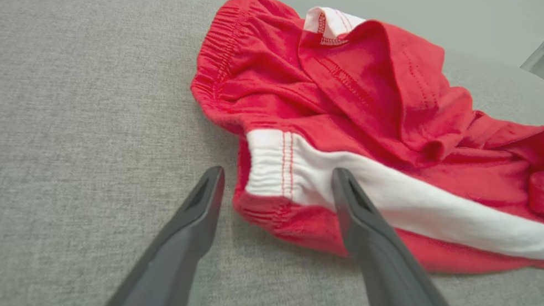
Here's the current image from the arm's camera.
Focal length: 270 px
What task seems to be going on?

picking up or folding clothing

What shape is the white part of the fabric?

a long stripe

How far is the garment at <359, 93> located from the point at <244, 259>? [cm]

roughly 11.1 cm

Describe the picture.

A gripper with two dark fingers reaches toward a crumpled red garment with a white stripe lying on a grey fabric surface.

